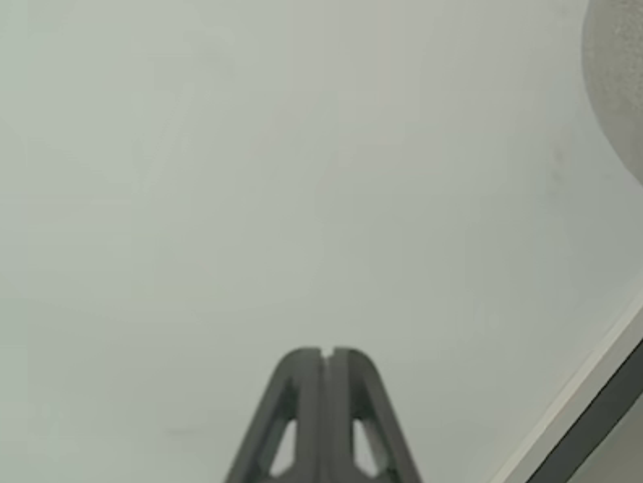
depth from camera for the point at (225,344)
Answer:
683 mm
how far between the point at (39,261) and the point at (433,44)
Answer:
351 mm
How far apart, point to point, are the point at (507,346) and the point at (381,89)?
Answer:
263 mm
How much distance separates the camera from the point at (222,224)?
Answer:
637 mm
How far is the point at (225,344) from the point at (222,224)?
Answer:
113 mm
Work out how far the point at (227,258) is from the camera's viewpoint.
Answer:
649 mm
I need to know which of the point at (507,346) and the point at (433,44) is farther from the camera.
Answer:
the point at (507,346)
